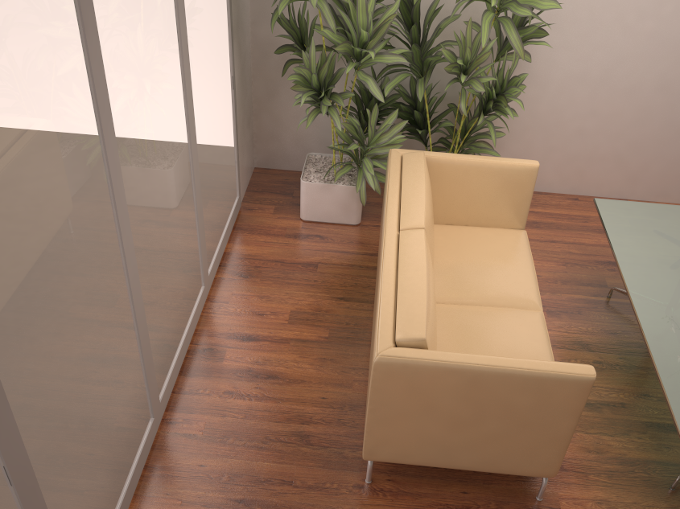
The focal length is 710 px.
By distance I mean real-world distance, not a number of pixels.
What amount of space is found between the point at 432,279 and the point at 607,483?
1.27 meters

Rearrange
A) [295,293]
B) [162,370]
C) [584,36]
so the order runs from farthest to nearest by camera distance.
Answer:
1. [584,36]
2. [295,293]
3. [162,370]

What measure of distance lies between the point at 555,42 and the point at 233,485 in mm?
3524

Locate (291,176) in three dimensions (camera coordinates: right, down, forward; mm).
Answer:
(-366, -588, 5460)

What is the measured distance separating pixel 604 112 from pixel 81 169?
3908 millimetres

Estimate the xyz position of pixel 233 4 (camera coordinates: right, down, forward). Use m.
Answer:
(-0.63, -1.49, 4.39)

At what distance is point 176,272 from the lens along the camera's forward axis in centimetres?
351

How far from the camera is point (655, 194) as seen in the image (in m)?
5.38

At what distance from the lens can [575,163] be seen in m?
5.30

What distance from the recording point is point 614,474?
130 inches

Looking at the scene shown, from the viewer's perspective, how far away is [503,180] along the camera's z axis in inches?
163

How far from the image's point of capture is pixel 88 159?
92.9 inches

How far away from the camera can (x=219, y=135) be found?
13.9 feet

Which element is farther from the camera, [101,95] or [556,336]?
[556,336]

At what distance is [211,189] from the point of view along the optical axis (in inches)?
162

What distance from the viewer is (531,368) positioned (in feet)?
8.89

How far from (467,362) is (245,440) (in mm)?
1231

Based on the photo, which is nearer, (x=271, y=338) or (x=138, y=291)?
(x=138, y=291)

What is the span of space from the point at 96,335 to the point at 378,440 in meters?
1.24

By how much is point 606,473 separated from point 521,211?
5.23 ft

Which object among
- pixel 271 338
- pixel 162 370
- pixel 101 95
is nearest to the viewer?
pixel 101 95

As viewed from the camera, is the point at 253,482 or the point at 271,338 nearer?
the point at 253,482

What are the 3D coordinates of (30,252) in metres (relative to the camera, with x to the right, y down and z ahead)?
(-0.87, 0.00, 1.99)
